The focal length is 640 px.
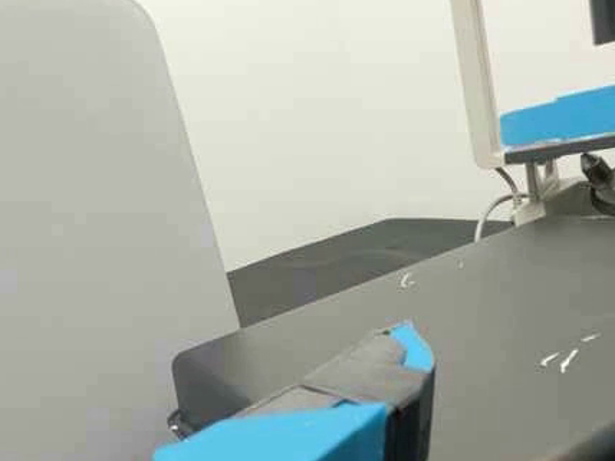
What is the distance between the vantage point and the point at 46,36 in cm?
41.8

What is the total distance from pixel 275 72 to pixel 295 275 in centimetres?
58.2

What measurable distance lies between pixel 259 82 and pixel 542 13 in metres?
0.728

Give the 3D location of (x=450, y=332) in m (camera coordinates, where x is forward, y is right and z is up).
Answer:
(0.353, 0.079, -0.057)

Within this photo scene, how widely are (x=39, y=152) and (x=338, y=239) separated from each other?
1428 mm

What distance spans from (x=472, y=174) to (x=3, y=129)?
1.367m

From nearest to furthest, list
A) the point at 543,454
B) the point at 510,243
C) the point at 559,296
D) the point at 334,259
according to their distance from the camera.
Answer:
1. the point at 543,454
2. the point at 559,296
3. the point at 510,243
4. the point at 334,259

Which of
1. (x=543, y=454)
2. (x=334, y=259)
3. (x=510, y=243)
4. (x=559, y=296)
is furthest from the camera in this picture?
(x=334, y=259)

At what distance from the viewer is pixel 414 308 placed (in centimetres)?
40.9

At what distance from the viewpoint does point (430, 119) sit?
1689 millimetres

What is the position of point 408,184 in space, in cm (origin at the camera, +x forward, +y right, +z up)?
(181.0, 28.4, 12.8)

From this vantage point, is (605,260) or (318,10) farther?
(318,10)

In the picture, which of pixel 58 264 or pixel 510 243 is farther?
pixel 510 243

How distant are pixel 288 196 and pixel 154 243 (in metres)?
1.340

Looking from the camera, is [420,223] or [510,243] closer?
[510,243]

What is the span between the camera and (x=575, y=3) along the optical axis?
4.120ft

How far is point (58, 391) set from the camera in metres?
0.409

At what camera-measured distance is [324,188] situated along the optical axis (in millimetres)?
1846

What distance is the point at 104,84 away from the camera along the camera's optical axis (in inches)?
17.21

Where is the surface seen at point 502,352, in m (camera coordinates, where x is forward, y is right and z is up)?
(0.311, 0.095, -0.060)

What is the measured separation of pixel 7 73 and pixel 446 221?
141.7cm

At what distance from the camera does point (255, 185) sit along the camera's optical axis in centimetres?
173.3

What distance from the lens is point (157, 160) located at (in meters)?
0.456
